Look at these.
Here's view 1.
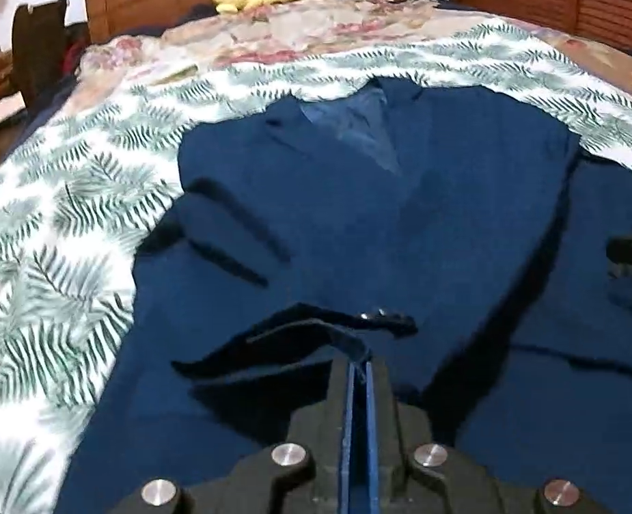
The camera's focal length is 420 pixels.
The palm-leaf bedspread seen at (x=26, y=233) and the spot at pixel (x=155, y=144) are 227 mm apart.
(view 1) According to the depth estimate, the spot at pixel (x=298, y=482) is 72 mm from the camera.
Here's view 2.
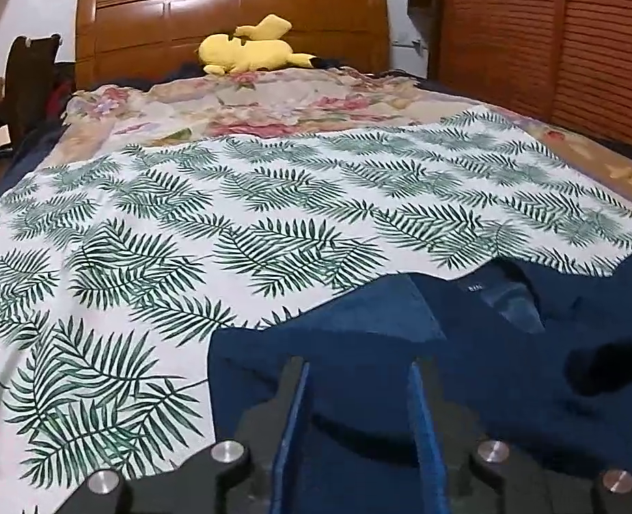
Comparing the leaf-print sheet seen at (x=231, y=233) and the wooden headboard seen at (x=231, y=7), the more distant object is the wooden headboard.
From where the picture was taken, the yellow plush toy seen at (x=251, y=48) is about 1554 mm away.
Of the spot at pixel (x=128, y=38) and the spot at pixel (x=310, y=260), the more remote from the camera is the spot at pixel (x=128, y=38).
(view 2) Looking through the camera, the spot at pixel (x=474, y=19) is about 1366 mm away.
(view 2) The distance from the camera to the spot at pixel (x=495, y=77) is 1326 mm.
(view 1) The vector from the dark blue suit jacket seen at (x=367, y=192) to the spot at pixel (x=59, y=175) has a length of 465 mm.
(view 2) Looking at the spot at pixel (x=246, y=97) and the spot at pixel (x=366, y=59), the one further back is the spot at pixel (x=366, y=59).
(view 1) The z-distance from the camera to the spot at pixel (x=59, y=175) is 535 mm.
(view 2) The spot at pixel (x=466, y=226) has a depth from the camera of 546 mm.
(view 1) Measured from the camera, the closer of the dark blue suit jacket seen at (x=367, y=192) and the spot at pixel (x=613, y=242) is the spot at pixel (x=613, y=242).
